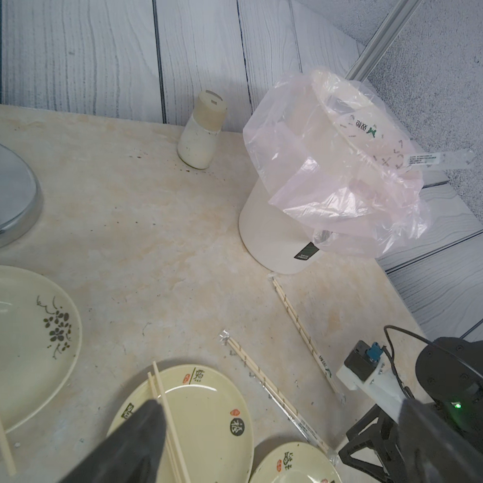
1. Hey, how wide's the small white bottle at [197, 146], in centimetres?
roughly 5.2 centimetres
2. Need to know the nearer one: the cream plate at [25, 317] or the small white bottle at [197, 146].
The closer one is the cream plate.
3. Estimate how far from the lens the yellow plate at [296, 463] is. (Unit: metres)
Depth: 0.327 metres.
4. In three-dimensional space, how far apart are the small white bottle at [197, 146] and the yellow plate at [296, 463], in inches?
~18.1 inches
